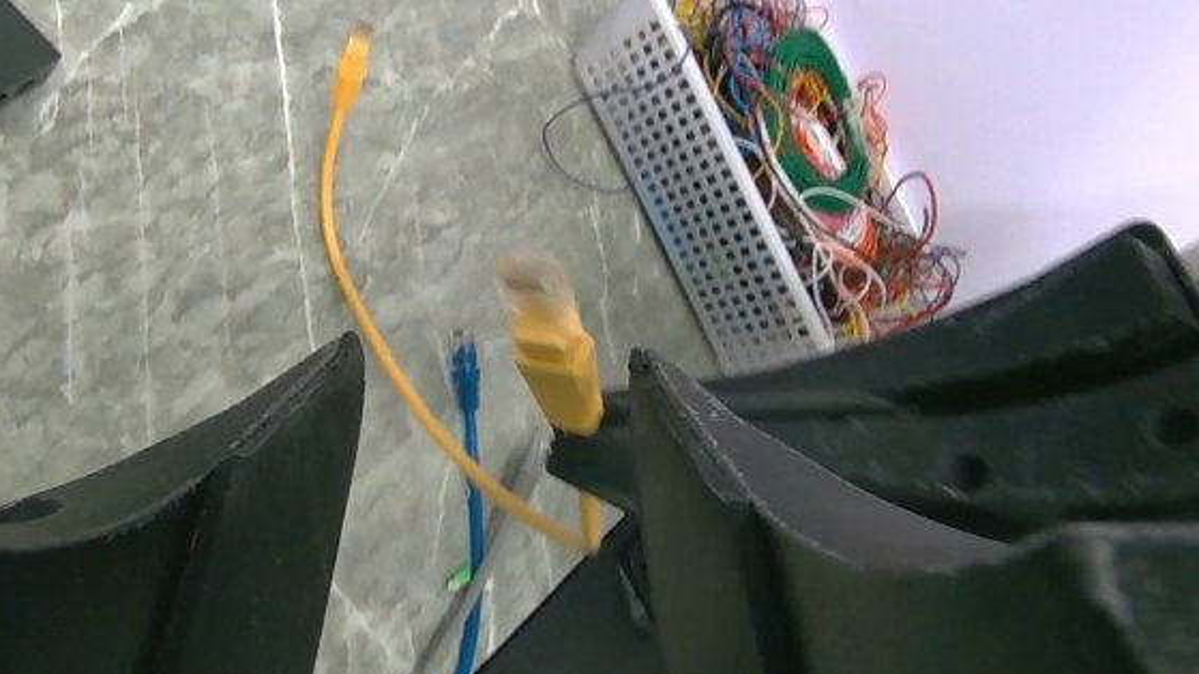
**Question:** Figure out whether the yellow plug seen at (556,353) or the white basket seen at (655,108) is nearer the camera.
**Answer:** the yellow plug

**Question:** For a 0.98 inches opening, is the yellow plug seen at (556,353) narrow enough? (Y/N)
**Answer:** Y

